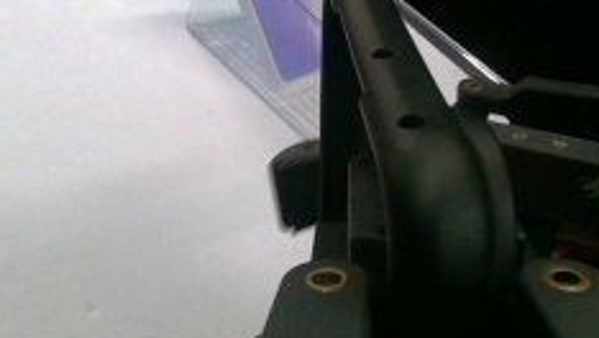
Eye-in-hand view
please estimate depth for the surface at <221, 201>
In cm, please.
Depth: 30 centimetres.
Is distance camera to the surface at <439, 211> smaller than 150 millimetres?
Yes.
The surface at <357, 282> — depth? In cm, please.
Roughly 7 centimetres.
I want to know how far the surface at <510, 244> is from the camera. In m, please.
Approximately 0.07 metres.
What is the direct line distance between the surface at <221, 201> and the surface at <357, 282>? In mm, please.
My estimate is 235 millimetres.
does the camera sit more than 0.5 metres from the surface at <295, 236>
No.
